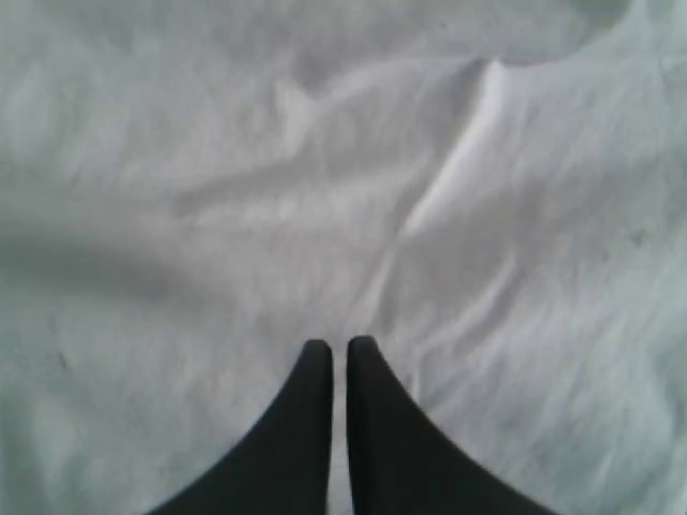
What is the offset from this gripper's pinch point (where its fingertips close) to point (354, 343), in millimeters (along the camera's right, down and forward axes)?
(3, -9, -8)

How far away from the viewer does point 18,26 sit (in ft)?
0.459

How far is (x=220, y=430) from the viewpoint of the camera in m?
0.159

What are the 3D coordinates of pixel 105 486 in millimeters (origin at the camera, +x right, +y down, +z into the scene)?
(-71, 76, 162)

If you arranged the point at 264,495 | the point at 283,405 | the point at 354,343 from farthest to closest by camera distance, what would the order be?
the point at 354,343 > the point at 283,405 > the point at 264,495

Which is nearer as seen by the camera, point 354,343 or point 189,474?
point 354,343

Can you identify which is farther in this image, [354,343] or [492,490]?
[354,343]

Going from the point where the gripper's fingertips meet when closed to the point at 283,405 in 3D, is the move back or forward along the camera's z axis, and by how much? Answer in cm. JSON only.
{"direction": "back", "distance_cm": 3.2}

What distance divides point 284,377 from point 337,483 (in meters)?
0.036

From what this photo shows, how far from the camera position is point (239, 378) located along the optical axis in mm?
157

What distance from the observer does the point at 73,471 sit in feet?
0.531

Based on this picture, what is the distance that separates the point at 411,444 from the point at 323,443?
0.013m

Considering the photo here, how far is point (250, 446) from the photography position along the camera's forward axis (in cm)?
7.6

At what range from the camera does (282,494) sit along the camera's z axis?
63mm

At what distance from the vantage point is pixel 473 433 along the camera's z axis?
0.517ft

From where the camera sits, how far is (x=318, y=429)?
0.081 m

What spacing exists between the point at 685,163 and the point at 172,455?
171mm

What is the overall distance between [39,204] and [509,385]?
0.468 ft

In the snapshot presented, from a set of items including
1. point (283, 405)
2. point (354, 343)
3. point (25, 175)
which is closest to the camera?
point (283, 405)

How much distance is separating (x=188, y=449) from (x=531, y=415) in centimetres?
10.3

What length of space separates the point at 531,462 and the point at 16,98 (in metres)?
0.178

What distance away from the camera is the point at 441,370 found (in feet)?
0.509

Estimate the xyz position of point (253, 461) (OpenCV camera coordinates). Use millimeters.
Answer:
(-12, 31, 72)

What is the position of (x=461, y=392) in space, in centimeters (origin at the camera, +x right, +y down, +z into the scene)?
(3.5, 4.6, 15.6)

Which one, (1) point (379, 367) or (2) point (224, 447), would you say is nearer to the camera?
(1) point (379, 367)

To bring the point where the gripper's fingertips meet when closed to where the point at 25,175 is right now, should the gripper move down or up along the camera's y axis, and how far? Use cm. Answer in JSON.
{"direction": "up", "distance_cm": 4.8}

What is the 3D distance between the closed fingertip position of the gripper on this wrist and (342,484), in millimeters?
57
